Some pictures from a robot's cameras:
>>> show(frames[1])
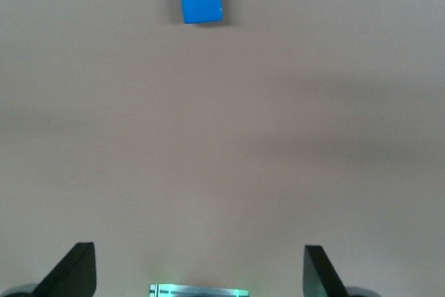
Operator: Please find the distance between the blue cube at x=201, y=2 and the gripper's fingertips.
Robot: ~36.0 centimetres
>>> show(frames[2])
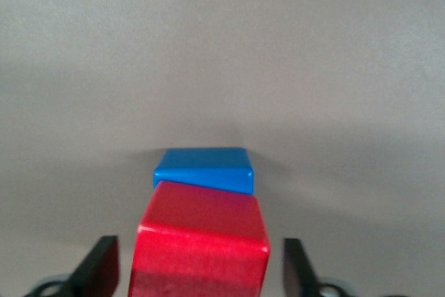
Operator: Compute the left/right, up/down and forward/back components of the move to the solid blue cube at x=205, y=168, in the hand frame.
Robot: Right: 0.0 centimetres, then up: 3.6 centimetres, then forward: 1.5 centimetres
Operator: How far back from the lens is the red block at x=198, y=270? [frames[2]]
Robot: ~12.8 centimetres
